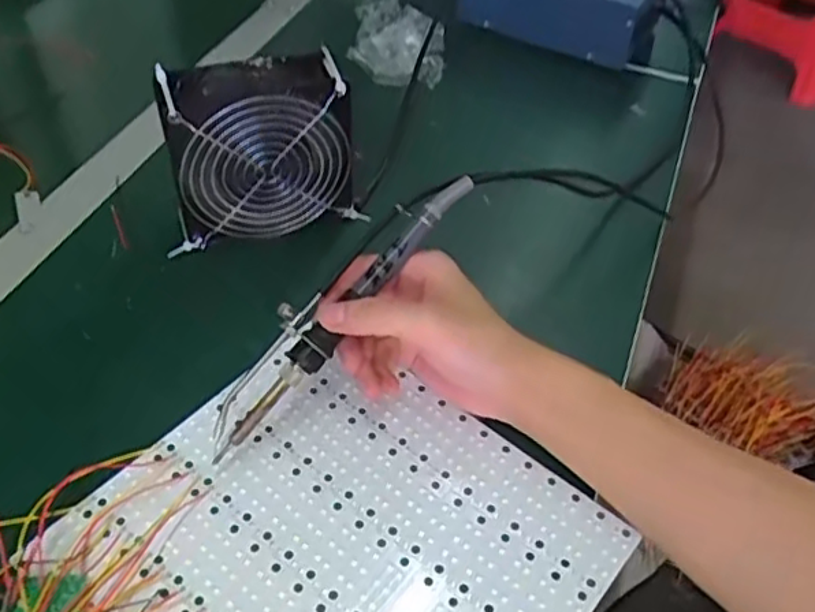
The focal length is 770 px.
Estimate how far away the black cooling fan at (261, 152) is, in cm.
53.4
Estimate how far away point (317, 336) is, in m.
0.43
